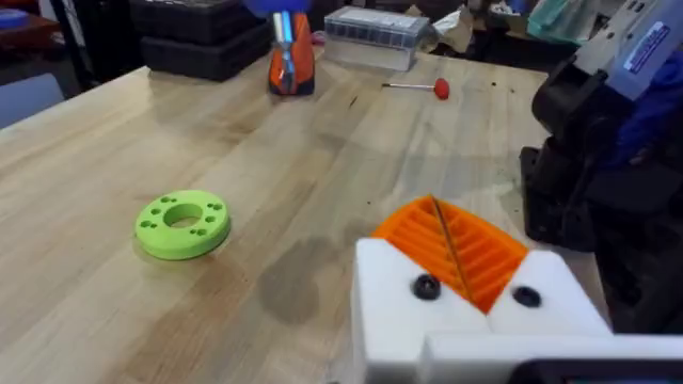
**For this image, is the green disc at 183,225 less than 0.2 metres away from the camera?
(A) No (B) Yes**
A

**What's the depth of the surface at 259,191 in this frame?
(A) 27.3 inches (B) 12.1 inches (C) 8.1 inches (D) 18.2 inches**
D

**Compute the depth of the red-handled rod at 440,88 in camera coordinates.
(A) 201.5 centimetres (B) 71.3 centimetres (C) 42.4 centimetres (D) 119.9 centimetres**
B

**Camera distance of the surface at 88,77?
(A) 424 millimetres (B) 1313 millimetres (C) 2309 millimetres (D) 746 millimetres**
C

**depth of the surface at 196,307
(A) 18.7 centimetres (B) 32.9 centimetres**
B

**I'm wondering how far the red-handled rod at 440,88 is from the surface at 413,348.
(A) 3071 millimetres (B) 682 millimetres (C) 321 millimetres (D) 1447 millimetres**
B

